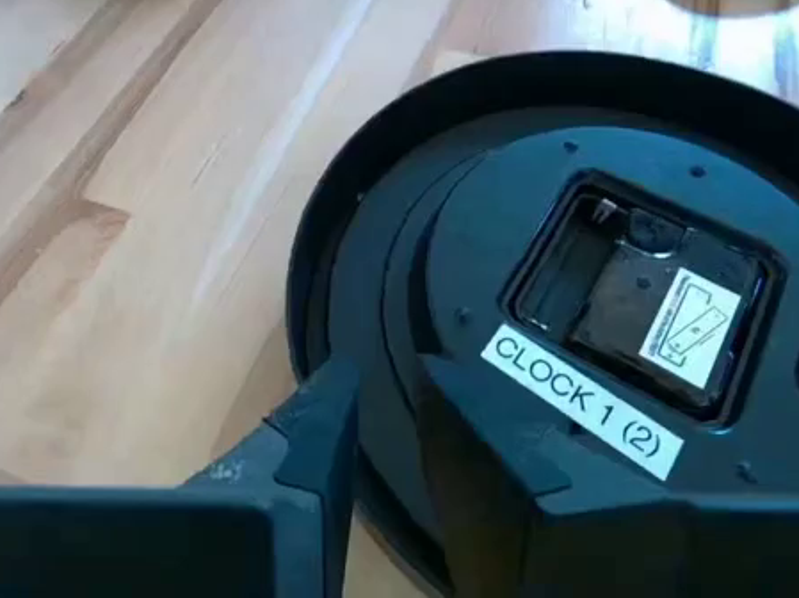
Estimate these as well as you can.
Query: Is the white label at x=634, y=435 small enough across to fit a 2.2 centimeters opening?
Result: yes
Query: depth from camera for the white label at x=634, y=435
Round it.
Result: Approximately 14 centimeters.
